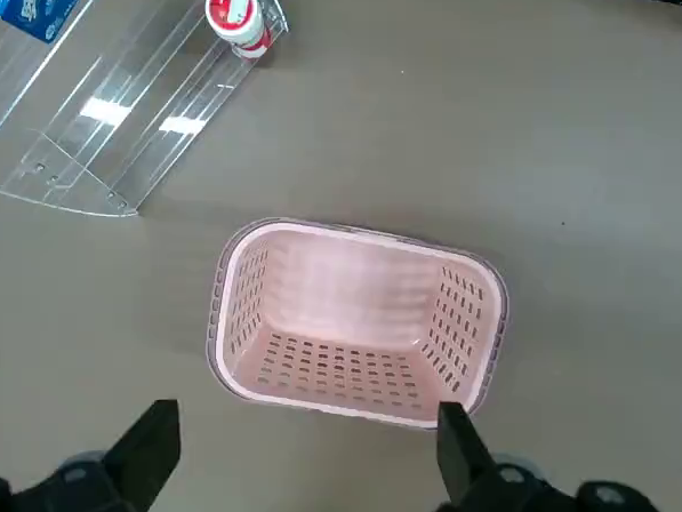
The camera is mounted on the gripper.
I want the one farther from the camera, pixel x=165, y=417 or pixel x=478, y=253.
pixel x=478, y=253
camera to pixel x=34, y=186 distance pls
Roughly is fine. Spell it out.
fifty-eight centimetres
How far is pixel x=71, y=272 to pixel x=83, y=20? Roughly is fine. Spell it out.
thirty-three centimetres
